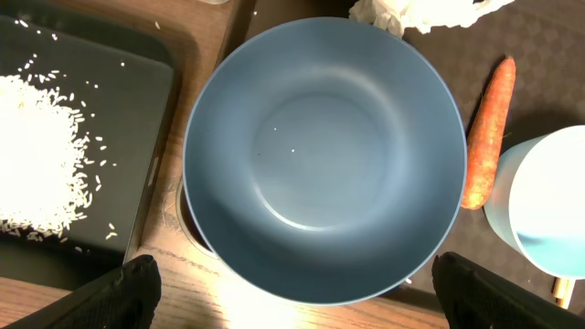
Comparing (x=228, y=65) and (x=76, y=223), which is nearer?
(x=228, y=65)

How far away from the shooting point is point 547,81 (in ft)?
0.879

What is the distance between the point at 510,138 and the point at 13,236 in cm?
43.0

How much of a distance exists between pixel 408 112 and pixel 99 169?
0.254 metres

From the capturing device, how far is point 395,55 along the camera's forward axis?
21.8 cm

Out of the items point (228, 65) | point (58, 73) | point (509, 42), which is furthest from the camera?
point (509, 42)

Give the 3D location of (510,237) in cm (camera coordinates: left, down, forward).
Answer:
(-17.3, 5.8, 23.5)

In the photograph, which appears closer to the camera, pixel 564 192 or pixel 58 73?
pixel 58 73

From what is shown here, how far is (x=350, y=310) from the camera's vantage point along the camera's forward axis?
26.5 cm

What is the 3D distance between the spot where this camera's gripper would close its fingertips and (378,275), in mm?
151

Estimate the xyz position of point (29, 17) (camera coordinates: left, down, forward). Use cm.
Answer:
(20.4, -11.4, 22.7)

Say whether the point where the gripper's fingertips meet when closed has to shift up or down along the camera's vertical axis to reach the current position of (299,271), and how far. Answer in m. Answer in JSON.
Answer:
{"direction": "down", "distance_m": 0.050}

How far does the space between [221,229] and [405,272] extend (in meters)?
0.138

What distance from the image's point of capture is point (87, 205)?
0.782 ft

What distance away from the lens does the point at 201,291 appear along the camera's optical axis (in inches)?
9.94

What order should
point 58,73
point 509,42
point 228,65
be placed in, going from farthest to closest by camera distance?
1. point 509,42
2. point 58,73
3. point 228,65

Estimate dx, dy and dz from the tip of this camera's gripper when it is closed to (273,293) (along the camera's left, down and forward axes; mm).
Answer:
(14, 56, 111)

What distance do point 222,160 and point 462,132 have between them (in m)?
0.180

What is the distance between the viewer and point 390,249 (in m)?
0.235

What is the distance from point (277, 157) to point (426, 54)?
0.157 m

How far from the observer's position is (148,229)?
0.808ft

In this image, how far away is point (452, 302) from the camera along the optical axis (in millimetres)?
87

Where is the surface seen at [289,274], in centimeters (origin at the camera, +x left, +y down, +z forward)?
(0.4, 8.4, 22.7)

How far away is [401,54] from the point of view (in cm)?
21.5

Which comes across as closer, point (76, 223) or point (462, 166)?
point (462, 166)

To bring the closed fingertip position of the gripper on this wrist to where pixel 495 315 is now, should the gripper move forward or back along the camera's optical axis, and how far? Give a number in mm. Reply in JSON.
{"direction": "back", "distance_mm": 27}

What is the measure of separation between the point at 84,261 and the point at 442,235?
27.6 centimetres
